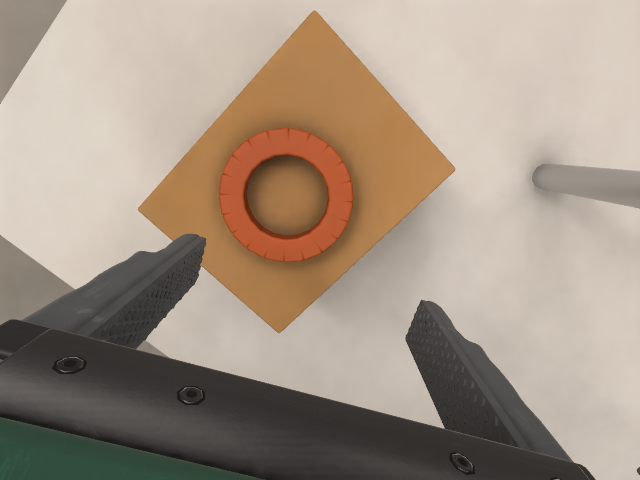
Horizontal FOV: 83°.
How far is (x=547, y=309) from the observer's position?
0.41 m

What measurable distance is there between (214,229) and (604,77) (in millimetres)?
386

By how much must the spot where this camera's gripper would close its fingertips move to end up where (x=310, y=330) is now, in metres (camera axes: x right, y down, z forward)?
(-0.006, 0.077, 0.228)

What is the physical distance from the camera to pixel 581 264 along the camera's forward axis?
394 mm

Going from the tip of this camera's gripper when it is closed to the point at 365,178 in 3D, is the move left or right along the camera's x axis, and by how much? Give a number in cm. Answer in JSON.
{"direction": "right", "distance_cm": 3.7}

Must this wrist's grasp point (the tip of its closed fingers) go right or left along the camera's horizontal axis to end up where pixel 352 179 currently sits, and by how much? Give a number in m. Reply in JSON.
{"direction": "right", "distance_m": 0.028}

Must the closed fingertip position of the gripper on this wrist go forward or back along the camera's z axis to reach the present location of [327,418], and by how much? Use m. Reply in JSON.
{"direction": "back", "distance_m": 0.117}

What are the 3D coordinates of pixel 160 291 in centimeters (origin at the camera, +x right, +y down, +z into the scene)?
(-5.6, 1.8, 12.7)

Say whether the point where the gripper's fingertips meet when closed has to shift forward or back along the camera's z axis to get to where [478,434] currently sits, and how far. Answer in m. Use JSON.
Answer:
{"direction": "back", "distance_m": 0.072}

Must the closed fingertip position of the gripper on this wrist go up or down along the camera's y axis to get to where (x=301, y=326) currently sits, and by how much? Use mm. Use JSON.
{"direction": "down", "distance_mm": 72}

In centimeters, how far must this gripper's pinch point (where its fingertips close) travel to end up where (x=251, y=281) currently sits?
10.0

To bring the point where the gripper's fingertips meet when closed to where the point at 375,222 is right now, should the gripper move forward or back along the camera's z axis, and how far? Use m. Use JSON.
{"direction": "forward", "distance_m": 0.077}

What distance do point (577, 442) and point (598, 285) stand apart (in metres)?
0.21

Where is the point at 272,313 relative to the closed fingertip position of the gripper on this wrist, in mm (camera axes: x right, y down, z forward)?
(-31, 31, 95)

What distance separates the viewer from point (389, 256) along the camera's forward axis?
0.39 meters

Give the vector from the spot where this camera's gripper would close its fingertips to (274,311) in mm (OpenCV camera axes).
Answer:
(-30, 29, 94)

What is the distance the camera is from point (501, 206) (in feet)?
1.24

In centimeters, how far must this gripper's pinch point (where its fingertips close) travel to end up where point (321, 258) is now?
8.5

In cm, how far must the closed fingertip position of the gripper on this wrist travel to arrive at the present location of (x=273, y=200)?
9.4

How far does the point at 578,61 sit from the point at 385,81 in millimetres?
182
